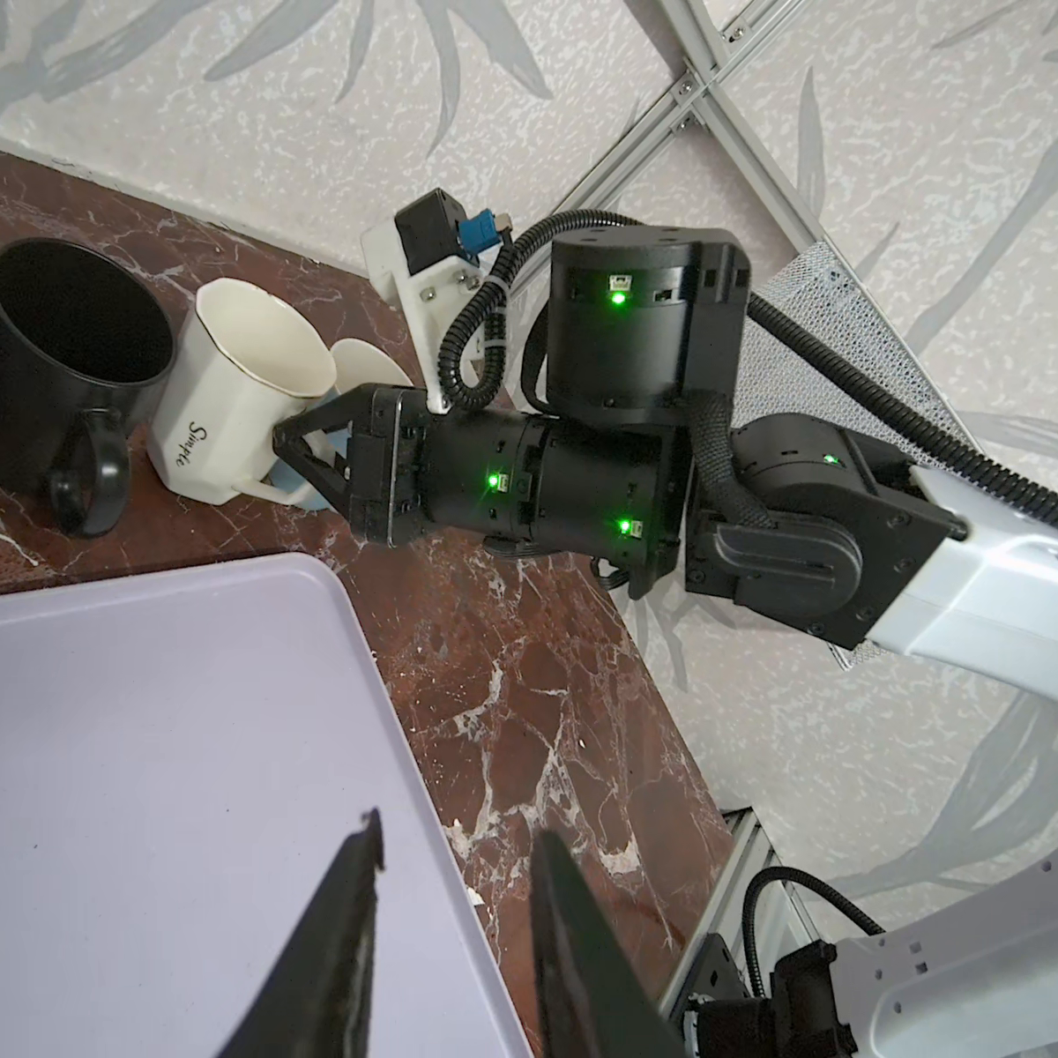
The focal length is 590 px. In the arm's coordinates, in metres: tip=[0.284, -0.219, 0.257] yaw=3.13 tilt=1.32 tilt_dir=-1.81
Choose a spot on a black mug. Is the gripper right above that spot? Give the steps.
Black mug: pixel (60, 372)
Spot straight below the gripper: (29, 1017)
Error right in the picture ≈ -0.101 m (measured parallel to the ground, though from here the point appears right of the landing spot)
Error up in the picture ≈ 0.195 m
Picture right, in the arm's axes = (cos(yaw), sin(yaw)) = (cos(3.13), sin(3.13)) = (-1.000, 0.012)
Picture up, in the arm's axes = (-sin(yaw), cos(yaw)) = (-0.012, -1.000)
Move = error right × picture right + error up × picture up = -0.101 × (-1.000, 0.012) + 0.195 × (-0.012, -1.000) = (0.099, -0.196) m
New position = tip + move = (0.284, -0.219) + (0.099, -0.196) = (0.383, -0.415) m
Distance to move = √(0.099² + (-0.196)²) = 0.220 m
Lined up (within 0.02 m)? 0.220 ≥ 0.02, so no
